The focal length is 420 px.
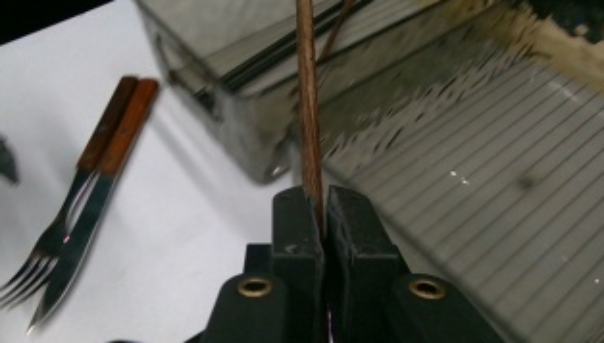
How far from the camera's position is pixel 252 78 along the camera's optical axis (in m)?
0.340

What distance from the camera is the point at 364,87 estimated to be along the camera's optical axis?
0.226 meters

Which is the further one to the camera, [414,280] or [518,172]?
[518,172]

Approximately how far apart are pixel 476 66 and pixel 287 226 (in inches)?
10.49

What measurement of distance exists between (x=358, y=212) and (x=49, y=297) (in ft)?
0.714

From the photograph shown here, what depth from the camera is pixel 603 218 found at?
25.3cm

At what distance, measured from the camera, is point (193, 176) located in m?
0.282

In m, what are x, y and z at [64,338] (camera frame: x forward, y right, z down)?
(0.214, -0.129, 0.090)

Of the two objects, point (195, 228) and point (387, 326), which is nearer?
point (387, 326)

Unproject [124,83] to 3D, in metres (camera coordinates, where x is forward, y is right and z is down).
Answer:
(0.328, -0.143, -0.070)

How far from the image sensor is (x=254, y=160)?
0.840 feet

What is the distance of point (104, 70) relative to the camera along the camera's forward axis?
0.359m

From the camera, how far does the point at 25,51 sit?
380 millimetres

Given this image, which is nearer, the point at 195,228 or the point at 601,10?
the point at 195,228

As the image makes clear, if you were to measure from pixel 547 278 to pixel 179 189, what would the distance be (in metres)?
0.222

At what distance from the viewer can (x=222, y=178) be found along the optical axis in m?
0.280

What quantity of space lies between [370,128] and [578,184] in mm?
134
